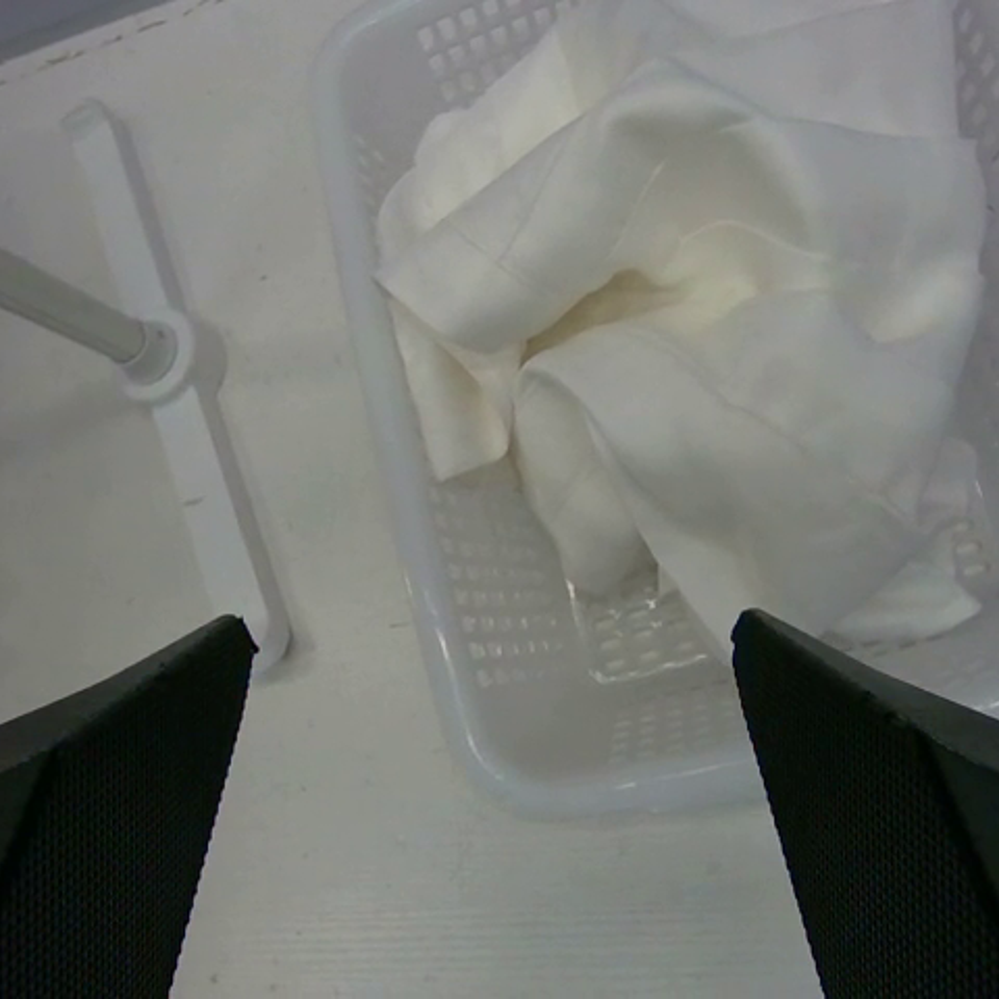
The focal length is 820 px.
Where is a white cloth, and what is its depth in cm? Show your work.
Pixel: (679, 265)
Opposite edges: (396, 321), (975, 321)
Span in the image = 975 - 396 = 579 px
True span ≈ 20.0 cm
Depth = focal length * true span / span in the image = 820 * 20.0 / 579 = 28.3 cm
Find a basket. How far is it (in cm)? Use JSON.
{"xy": [581, 706], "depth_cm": 34.3}
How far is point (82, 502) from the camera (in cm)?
46.9
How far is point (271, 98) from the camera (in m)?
0.489
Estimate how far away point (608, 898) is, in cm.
35.8
